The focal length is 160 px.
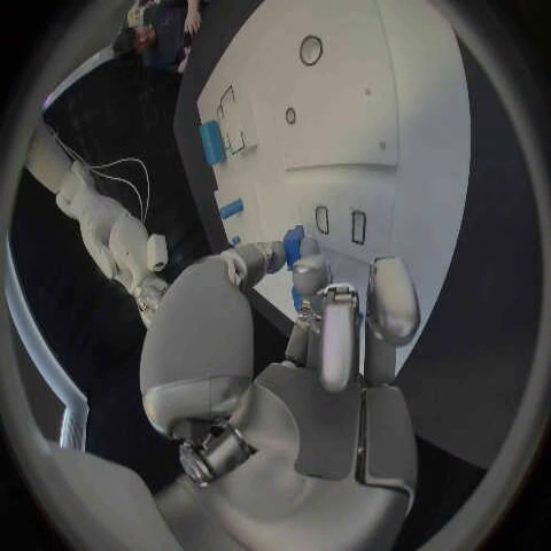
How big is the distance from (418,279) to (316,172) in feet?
0.389

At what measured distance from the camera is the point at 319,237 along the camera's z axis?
0.158 metres

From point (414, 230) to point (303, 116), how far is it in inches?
4.61

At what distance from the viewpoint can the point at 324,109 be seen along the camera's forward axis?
3.64 inches

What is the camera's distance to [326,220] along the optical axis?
5.63 inches

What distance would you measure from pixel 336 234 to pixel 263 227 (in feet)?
0.417

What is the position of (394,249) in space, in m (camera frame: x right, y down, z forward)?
(0.094, -0.016, 0.106)

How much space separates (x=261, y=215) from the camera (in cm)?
22.6

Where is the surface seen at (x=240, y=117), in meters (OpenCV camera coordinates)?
(-0.045, -0.149, 0.145)

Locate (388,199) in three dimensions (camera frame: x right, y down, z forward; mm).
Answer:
(81, -45, 93)

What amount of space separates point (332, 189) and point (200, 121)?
0.318 meters

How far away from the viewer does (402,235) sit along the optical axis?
9.6 cm

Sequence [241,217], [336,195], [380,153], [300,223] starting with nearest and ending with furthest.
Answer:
[380,153]
[336,195]
[300,223]
[241,217]

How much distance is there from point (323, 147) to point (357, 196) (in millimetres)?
44

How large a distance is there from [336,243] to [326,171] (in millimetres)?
56

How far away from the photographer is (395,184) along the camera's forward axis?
0.279ft

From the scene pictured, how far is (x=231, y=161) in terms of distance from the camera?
0.746 feet

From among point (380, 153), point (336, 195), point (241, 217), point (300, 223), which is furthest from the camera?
point (241, 217)

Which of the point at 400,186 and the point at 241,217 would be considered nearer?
the point at 400,186

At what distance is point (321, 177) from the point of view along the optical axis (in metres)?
0.129

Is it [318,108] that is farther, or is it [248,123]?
[248,123]

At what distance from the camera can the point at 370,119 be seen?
0.243 ft
